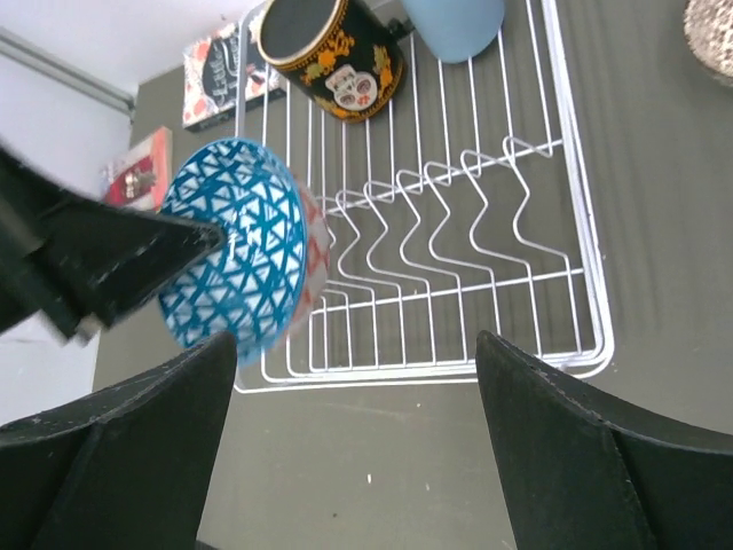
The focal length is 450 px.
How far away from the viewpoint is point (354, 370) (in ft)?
1.50

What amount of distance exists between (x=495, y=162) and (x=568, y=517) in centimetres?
36.4

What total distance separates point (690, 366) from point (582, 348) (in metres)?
0.07

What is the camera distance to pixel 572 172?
35.9 centimetres

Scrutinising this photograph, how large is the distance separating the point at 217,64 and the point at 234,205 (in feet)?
1.61

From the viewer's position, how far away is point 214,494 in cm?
54.4

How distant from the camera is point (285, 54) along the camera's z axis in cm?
40.5

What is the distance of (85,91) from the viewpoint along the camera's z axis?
80.9cm

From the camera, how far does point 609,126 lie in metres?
0.36

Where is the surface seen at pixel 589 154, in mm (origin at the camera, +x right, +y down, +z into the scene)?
(186, -104, 371)

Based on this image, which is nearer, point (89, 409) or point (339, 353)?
point (89, 409)

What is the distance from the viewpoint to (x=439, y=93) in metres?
0.46

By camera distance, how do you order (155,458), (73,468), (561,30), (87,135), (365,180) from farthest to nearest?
(87,135) > (365,180) > (561,30) > (155,458) > (73,468)

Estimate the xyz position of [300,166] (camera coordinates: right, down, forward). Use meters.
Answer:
(-0.081, -0.138, 0.551)

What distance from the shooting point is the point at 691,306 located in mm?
317

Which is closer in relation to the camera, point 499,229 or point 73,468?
point 73,468

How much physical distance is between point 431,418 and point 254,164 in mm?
282
